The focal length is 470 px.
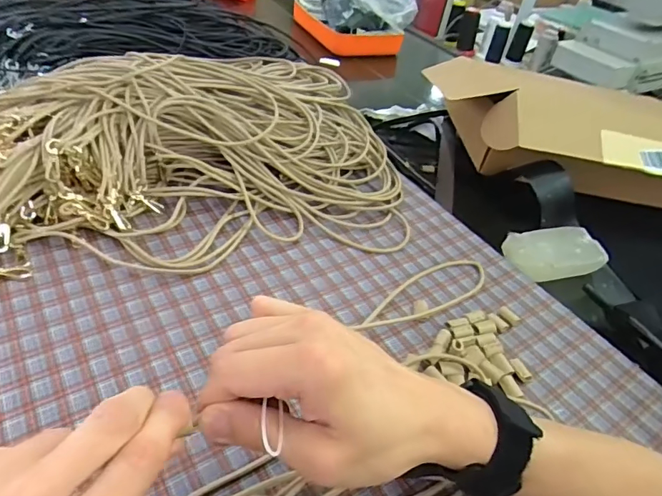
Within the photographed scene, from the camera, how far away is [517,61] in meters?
1.269

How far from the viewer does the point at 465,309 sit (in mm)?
462

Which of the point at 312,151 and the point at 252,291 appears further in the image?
the point at 312,151

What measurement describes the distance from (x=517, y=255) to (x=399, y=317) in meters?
0.194

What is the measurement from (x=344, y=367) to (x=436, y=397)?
60 millimetres

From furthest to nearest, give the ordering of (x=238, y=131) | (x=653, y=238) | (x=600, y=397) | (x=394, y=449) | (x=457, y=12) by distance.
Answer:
(x=457, y=12), (x=653, y=238), (x=238, y=131), (x=600, y=397), (x=394, y=449)

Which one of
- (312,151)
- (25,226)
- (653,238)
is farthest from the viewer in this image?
(653,238)

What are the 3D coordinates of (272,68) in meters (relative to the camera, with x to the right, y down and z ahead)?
(-0.088, -0.271, 0.707)

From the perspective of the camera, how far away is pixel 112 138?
495 mm

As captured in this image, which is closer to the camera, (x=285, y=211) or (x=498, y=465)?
(x=498, y=465)

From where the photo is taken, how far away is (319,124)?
1.943ft

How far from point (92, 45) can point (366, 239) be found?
553 millimetres

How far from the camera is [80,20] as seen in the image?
30.05 inches

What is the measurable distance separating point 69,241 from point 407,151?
0.500 m

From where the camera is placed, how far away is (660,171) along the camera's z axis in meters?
0.553

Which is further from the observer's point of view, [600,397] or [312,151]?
[312,151]

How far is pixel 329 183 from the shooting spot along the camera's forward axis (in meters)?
0.570

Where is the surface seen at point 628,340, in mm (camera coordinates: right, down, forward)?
(304, 95, 480)

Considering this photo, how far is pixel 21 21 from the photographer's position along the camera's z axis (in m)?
0.729

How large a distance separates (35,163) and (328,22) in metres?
0.800

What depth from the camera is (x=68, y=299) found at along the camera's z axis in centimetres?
41.6

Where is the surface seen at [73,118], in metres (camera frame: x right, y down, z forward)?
(-0.265, -0.134, 0.483)

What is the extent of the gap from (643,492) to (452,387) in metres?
0.128
